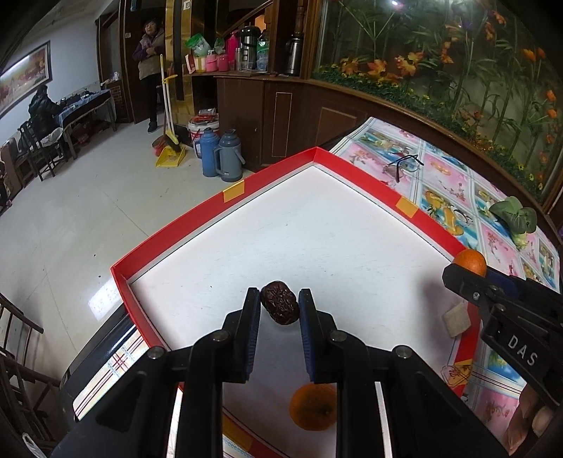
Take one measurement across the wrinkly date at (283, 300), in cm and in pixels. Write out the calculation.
Real span ≈ 1.8 cm
Endpoints: (267, 312), (294, 294)
Span in the image = √((294 - 267)² + (312 - 294)²) = 32 px
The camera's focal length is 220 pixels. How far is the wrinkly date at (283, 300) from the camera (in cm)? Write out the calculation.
Depth = focal length · real span / span in the image = 220 · 1.8 / 32 = 12.4 cm
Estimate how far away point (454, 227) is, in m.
0.249
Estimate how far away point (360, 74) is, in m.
0.909
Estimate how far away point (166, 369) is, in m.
0.057
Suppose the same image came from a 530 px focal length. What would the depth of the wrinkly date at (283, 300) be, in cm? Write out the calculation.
Depth = focal length · real span / span in the image = 530 · 1.8 / 32 = 29.8 cm
